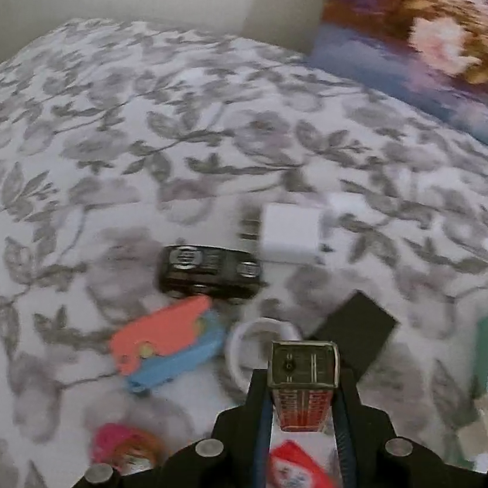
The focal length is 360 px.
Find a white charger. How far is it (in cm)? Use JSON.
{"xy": [291, 234], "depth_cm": 24.9}
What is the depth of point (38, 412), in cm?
18.4
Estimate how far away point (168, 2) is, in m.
0.43
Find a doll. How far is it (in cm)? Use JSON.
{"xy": [124, 448], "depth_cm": 16.0}
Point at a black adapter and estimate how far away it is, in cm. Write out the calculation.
Location: (358, 331)
Opposite edges: (331, 313), (378, 355)
Apparent span = sqrt((378 - 331)^2 + (355 - 313)^2) = 63 px
Real span ≈ 4.0 cm
Distance = focal length * real span / apparent span = 360 * 4.0 / 63 = 22.9 cm
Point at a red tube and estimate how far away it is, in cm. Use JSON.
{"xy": [303, 480], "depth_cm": 18.2}
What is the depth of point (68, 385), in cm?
19.7
